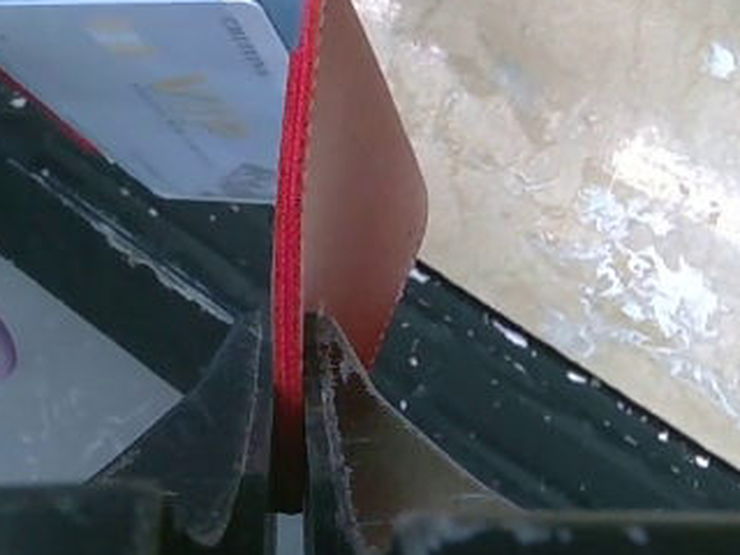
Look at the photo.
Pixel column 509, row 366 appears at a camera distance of 322 millimeters.
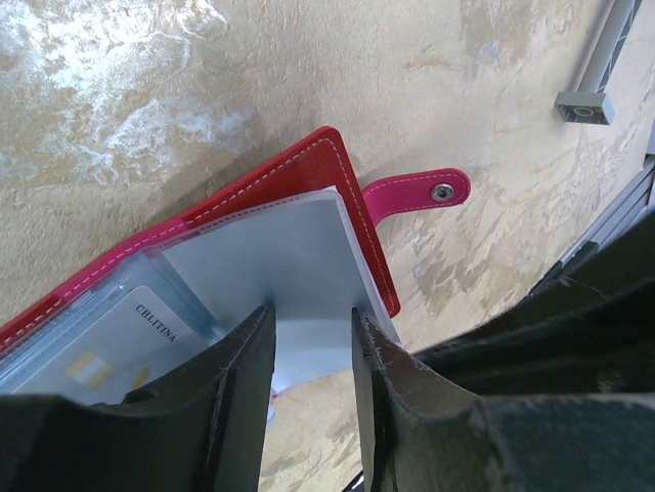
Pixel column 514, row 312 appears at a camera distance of 130 millimeters.
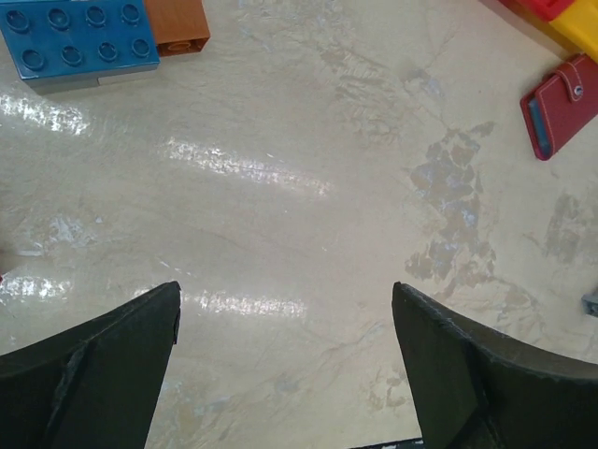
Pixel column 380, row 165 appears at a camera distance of 309 millimeters.
